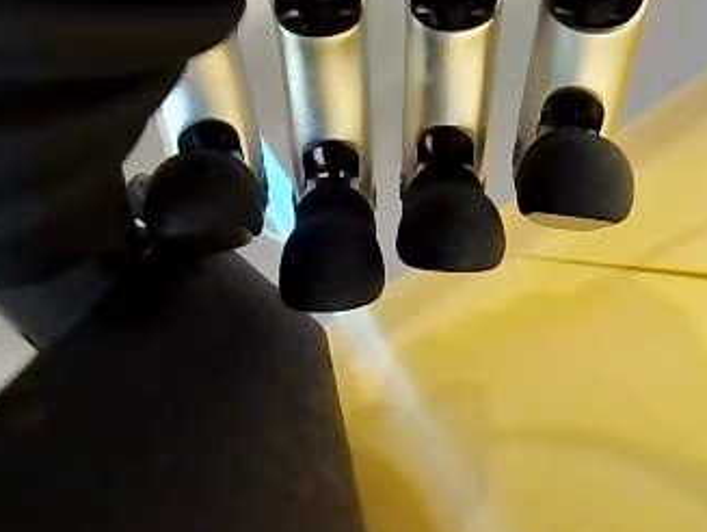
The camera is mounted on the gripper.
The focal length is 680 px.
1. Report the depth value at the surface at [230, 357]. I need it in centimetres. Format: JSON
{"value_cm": 8.1}
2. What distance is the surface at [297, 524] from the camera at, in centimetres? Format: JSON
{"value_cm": 7.1}
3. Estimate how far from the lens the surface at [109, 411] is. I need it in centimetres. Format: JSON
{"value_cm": 6.7}
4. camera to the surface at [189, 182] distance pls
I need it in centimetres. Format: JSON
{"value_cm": 11.2}
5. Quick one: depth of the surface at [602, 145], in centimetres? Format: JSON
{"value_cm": 12.0}
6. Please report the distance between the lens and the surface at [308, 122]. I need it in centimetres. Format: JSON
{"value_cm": 13.2}
